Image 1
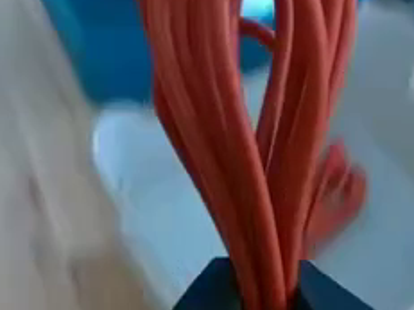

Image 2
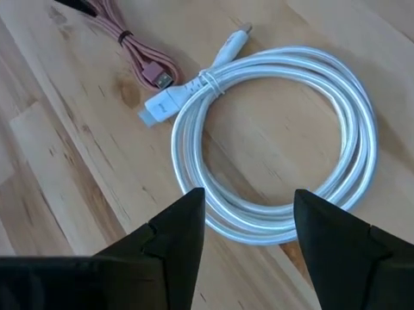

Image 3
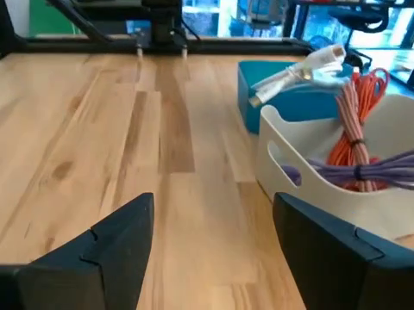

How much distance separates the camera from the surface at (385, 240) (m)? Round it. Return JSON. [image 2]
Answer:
{"answer_m": 0.06}
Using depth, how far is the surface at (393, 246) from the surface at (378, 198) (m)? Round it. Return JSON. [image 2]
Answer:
{"answer_m": 0.15}
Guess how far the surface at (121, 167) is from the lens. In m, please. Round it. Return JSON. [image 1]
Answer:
{"answer_m": 0.27}
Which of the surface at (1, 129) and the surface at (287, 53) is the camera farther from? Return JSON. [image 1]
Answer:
{"answer": "surface at (1, 129)"}
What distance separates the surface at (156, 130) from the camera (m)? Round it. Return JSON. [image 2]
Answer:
{"answer_m": 0.24}
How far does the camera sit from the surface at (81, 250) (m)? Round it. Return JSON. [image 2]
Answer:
{"answer_m": 0.23}
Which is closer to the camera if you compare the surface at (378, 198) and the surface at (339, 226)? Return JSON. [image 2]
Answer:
{"answer": "surface at (339, 226)"}
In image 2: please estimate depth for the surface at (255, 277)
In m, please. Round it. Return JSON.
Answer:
{"answer_m": 0.19}
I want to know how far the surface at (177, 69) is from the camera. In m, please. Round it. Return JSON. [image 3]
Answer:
{"answer_m": 0.59}
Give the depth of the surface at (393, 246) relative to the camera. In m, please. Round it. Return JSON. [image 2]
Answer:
{"answer_m": 0.06}
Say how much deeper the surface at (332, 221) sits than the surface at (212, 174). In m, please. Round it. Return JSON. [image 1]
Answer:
{"answer_m": 0.22}
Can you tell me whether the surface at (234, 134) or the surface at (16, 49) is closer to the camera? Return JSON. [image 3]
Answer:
{"answer": "surface at (234, 134)"}
